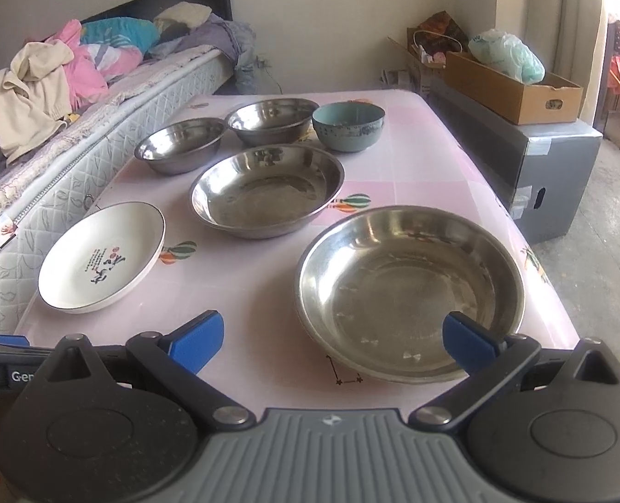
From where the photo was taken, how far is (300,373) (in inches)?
10.27

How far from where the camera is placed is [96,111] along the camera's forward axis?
792mm

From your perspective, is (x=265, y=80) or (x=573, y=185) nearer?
(x=573, y=185)

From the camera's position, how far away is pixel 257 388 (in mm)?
254

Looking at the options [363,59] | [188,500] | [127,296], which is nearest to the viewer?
[188,500]

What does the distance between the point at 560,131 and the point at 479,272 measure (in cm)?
77.4

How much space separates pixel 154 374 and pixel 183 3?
85.95 inches

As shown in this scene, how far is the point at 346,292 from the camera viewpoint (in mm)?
306

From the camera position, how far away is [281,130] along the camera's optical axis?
20.09 inches

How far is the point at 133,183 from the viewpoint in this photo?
1.694ft

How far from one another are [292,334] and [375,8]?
1.98m

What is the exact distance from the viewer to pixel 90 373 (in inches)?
2.55

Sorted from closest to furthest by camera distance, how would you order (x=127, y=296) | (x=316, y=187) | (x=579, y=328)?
1. (x=127, y=296)
2. (x=316, y=187)
3. (x=579, y=328)

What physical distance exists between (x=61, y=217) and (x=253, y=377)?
2.347 ft

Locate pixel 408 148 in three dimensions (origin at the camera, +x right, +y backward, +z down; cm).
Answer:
(15.4, -51.1, -16.2)

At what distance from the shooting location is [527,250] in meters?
0.33

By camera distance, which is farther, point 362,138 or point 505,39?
point 505,39

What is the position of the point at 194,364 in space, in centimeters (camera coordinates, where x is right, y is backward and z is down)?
(-3.7, -10.2, 3.6)

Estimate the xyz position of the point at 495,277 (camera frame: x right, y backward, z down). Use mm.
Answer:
(165, -276, 24)

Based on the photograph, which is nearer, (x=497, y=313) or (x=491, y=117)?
(x=497, y=313)

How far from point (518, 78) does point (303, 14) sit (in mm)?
1370

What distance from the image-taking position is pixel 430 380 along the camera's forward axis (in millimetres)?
216

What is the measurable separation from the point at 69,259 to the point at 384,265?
1.269 ft
